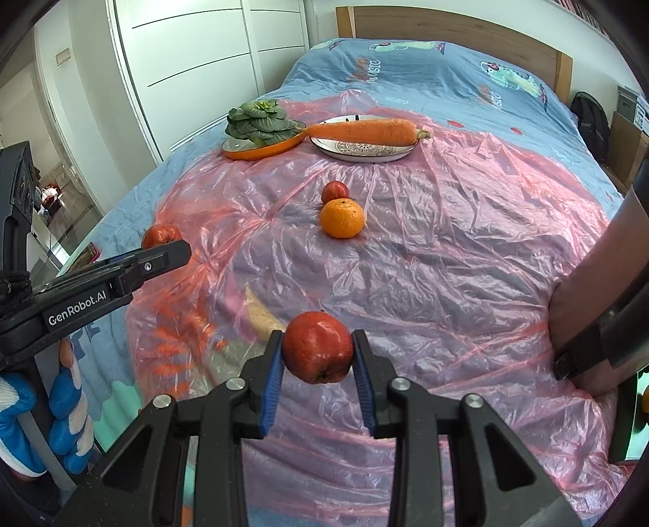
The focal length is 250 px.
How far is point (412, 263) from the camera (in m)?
0.22
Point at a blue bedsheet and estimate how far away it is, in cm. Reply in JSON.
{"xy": [456, 84], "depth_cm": 64.4}
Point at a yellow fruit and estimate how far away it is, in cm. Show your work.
Location: (341, 216)
Edges: (319, 218), (364, 218)
Span in the image = 364 - 319 = 45 px
True span ≈ 4.5 cm
Depth = focal length × true span / span in the image = 250 × 4.5 / 45 = 25.0 cm
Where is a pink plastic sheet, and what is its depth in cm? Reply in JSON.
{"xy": [460, 255], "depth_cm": 21.4}
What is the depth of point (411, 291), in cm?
20.3
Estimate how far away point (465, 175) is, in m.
0.29
